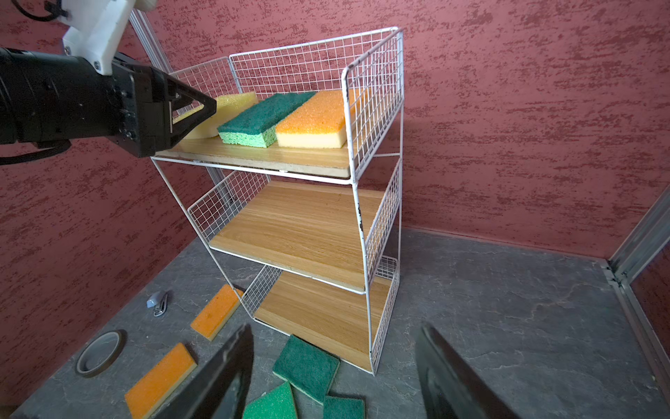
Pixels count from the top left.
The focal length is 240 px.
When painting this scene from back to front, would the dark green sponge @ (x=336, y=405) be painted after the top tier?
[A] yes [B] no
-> [B]
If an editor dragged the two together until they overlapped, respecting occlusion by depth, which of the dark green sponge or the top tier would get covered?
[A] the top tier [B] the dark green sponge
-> [B]
